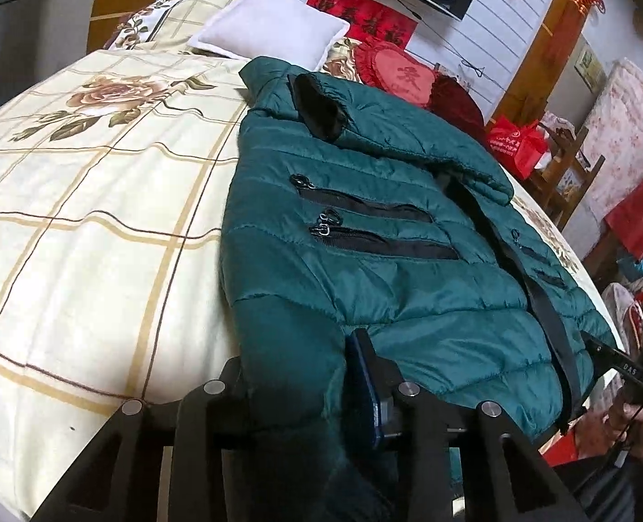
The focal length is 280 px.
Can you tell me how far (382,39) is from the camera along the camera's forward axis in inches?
36.68

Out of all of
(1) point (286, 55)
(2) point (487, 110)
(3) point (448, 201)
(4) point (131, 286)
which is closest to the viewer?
(4) point (131, 286)

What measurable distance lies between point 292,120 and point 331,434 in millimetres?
269

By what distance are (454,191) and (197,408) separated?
0.300 metres

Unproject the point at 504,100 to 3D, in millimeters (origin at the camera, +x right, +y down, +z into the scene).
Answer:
(1029, -908, 1126)

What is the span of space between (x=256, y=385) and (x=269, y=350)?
0.048ft

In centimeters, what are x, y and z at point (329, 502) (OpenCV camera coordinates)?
(0.3, 7.5, 6.3)

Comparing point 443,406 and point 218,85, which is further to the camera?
point 218,85

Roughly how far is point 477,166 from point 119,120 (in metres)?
0.425

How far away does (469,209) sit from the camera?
0.833 feet

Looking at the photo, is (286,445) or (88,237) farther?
(88,237)

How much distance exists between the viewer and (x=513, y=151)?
1.106m

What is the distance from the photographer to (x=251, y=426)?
73 mm

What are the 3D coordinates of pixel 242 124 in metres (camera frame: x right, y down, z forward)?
(-0.077, -0.136, 0.246)

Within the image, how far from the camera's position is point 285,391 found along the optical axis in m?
0.084

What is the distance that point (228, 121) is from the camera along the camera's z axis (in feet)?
0.915

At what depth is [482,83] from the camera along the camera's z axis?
42.51 inches

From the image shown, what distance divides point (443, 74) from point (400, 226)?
4.398 ft

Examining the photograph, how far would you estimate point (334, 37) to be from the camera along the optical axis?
0.728 meters

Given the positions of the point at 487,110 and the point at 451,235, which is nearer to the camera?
the point at 451,235

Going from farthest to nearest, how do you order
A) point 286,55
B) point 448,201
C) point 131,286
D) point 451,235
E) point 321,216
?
point 286,55, point 448,201, point 451,235, point 321,216, point 131,286

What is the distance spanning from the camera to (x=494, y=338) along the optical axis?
13.6 cm

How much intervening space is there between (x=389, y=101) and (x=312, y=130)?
0.377ft
